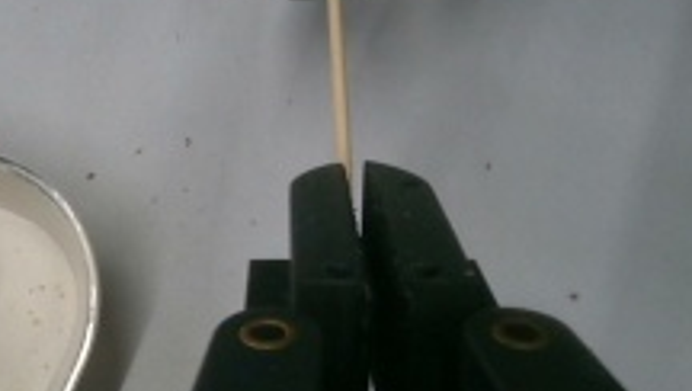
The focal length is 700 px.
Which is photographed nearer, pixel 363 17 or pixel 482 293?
pixel 482 293

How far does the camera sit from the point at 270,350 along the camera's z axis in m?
0.067

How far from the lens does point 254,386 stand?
0.062 m

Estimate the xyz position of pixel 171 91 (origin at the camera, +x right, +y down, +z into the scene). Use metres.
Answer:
(-0.041, -0.024, 0.158)

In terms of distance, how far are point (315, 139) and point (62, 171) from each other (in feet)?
0.189

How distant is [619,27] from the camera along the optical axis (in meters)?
0.168

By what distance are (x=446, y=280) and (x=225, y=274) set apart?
0.082 m

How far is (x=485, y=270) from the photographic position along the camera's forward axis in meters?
0.153

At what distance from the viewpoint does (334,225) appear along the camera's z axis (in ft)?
0.286

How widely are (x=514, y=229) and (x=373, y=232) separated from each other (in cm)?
7.3

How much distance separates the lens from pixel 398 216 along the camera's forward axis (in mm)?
88

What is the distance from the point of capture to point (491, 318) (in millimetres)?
73

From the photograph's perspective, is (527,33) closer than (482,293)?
No

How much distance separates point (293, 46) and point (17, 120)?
2.60 inches

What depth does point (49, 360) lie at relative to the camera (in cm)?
14.0

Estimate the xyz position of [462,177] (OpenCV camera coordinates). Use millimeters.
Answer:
(25, -4, 157)

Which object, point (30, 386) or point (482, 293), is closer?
point (482, 293)
